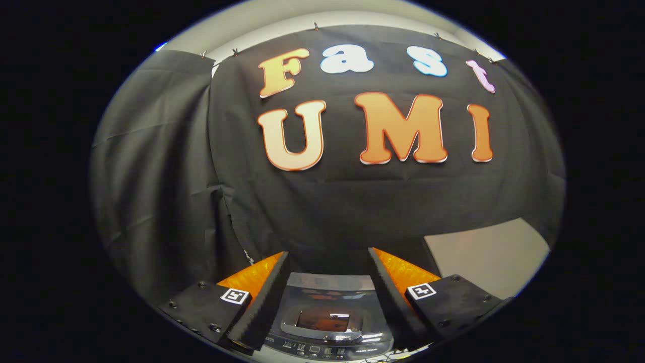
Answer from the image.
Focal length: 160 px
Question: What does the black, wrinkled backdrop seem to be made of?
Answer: Fabric

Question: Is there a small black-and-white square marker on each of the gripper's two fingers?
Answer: Yes, each finger has a small black-and-white square marker.

Question: Check whether the distance from the camera to the spot at pixel 248,86 is below 13 inches.
Answer: No.

Question: Find the depth of the spot at pixel 337,167.
Answer: 25.5 inches.

Question: depth of the spot seen at 327,201
Answer: 27.3 inches.

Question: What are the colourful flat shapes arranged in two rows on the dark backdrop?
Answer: Letters

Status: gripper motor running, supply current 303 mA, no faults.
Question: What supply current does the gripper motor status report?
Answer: 303 mA

